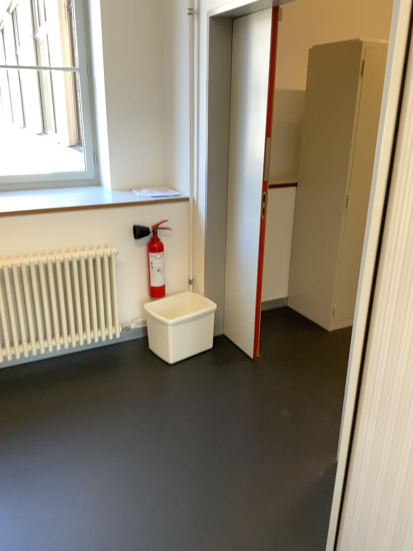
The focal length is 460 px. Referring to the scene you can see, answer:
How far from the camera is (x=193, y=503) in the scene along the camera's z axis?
1.86 m

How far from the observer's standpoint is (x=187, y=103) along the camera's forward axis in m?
2.94

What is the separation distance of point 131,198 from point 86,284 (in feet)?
2.08

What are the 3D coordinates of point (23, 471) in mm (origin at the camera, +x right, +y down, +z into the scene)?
(-802, 889, 2021)

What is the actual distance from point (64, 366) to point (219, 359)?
38.2 inches

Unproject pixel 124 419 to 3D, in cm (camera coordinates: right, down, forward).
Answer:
(-42, 77, 236)

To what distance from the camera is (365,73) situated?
9.05ft

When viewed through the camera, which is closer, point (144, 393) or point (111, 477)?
point (111, 477)

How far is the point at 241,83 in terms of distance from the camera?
2594mm

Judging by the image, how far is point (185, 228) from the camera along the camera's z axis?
10.3 ft

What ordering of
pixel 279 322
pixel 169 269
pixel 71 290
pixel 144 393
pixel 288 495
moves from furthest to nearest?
pixel 279 322, pixel 169 269, pixel 71 290, pixel 144 393, pixel 288 495

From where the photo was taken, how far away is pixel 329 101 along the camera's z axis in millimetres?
2996

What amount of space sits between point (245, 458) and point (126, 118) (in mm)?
2308

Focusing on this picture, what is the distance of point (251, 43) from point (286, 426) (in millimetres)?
2035

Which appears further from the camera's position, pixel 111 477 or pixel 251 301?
pixel 251 301

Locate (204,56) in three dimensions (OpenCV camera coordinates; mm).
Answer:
(-7, -1224, 2631)

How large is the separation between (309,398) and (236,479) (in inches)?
29.2

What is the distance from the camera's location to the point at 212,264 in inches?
119

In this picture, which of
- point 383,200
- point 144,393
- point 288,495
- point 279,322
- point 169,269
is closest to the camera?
point 383,200

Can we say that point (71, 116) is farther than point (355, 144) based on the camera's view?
Yes

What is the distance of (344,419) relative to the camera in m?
1.36

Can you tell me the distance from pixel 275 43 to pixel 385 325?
9.18 ft

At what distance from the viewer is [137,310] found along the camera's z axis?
119 inches
